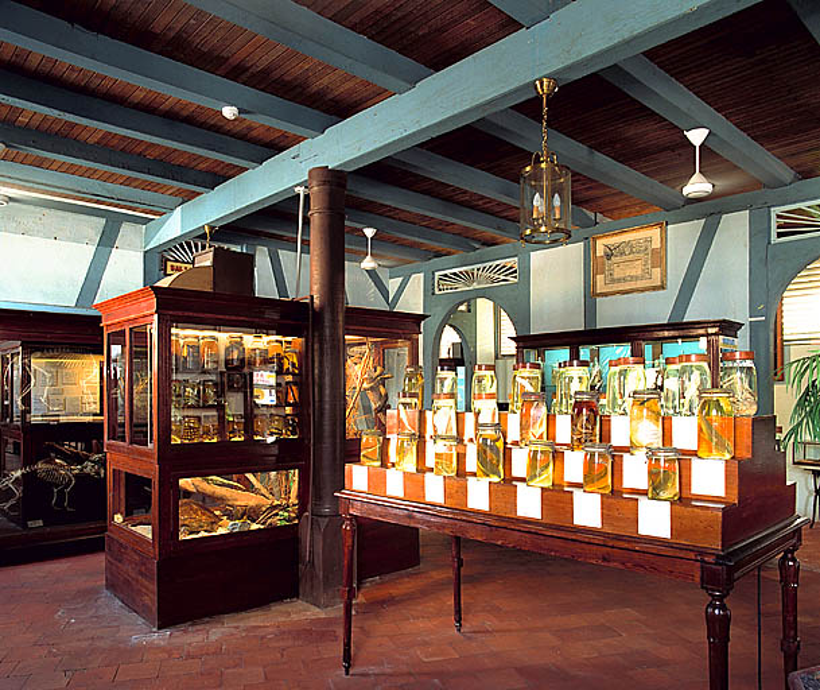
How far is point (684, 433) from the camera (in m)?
2.42
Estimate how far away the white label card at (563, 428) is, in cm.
274.8
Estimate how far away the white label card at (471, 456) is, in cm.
291.6
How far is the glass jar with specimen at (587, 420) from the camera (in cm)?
258.6
